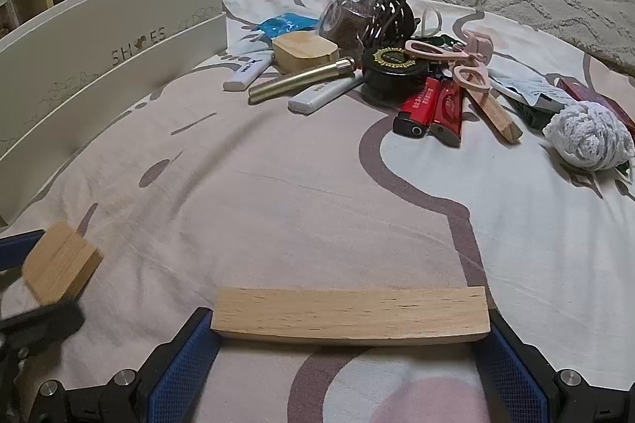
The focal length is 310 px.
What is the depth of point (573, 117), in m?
0.147
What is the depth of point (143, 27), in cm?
19.2
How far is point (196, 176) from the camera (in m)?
0.155
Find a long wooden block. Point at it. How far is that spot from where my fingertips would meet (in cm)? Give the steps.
Where the fingertips would meet: at (350, 310), depth ≈ 12.9 cm
Long wooden block: at (351, 314), depth ≈ 9.7 cm
Forward = object depth - fingertip depth = 9.7 - 12.9 = -3.2 cm
Right of the fingertips ≈ 0.0 cm
Down from the fingertips ≈ -0.8 cm
Straight-line distance = √(forward² + right² + down²) = √((-3.2)² + 0.0² + (-0.8)²) = 3.3 cm
